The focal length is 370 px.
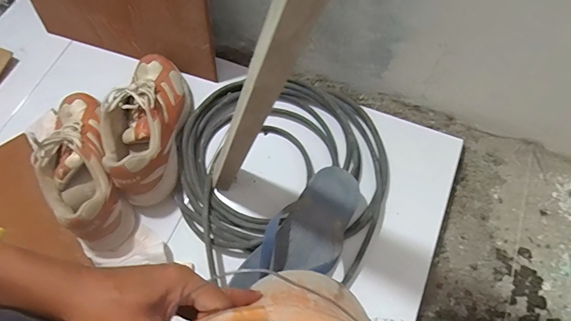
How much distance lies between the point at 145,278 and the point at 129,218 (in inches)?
13.11

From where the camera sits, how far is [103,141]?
1.867 feet

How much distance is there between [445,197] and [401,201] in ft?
0.241

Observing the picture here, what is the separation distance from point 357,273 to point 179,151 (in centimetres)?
36.4

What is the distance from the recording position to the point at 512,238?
2.036 ft

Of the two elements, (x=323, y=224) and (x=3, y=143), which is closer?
(x=323, y=224)

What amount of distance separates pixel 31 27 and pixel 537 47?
969 millimetres

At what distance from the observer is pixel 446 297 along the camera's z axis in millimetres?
592

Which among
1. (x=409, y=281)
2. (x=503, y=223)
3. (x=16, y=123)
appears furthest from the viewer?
(x=16, y=123)

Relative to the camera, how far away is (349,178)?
0.586m

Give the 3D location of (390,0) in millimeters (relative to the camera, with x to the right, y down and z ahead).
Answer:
(145, -223, 515)

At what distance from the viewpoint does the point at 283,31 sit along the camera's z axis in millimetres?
259

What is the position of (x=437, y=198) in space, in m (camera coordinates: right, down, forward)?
(0.255, 0.063, 0.624)

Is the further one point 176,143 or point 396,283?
point 176,143

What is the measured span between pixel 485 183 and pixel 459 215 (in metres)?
0.081

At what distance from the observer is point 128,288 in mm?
283

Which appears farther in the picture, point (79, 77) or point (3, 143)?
point (79, 77)

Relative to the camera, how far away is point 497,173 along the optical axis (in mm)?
668

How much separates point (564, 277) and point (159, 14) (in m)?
0.803

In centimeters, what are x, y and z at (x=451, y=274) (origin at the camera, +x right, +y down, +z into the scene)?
(27.1, 18.7, 60.5)

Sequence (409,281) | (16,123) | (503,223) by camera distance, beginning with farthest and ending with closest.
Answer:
(16,123) > (503,223) > (409,281)

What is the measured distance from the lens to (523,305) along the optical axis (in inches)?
22.96

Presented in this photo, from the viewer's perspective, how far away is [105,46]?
78.4cm
